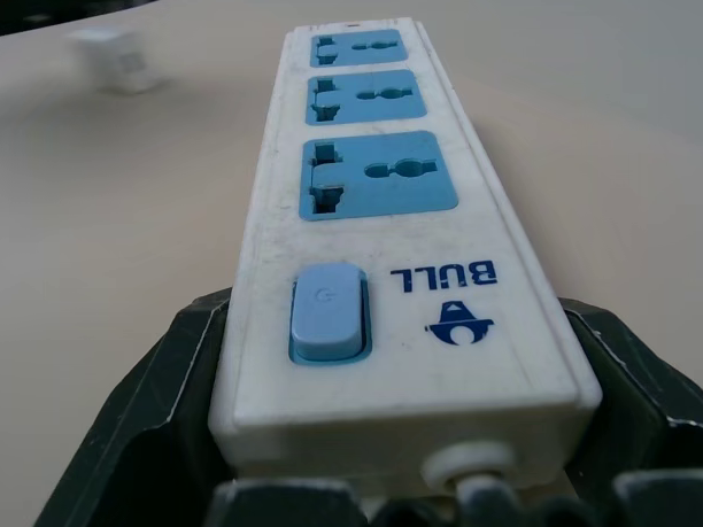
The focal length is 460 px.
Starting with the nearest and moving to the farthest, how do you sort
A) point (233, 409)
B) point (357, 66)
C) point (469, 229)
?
point (233, 409) → point (469, 229) → point (357, 66)

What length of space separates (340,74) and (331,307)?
0.10 metres

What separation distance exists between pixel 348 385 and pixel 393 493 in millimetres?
20

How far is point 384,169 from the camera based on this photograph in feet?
0.34

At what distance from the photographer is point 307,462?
0.212ft

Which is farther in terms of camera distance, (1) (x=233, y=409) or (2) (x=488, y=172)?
(2) (x=488, y=172)

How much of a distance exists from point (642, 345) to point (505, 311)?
21 millimetres

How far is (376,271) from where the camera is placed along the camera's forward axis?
0.08m

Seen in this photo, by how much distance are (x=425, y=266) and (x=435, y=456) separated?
30 millimetres

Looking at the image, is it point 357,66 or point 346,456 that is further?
point 357,66

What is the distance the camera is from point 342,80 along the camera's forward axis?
0.14 m

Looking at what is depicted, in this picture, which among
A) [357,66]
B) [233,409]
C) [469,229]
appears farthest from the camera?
[357,66]

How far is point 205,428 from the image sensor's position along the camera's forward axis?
0.201 ft

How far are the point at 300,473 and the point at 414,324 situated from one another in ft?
0.09

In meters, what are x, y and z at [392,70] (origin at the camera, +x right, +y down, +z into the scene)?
(0.013, -0.061, 0.142)

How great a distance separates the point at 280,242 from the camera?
0.08 meters

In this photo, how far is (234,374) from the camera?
0.07 metres

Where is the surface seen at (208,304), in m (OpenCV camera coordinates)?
(-0.025, 0.007, 0.078)

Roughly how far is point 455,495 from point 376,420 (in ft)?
0.05

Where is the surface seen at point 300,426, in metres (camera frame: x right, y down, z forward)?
(-0.007, 0.022, 0.061)

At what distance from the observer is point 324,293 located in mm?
70

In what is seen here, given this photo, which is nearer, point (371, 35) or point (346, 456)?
point (346, 456)

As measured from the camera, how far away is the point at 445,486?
65 millimetres
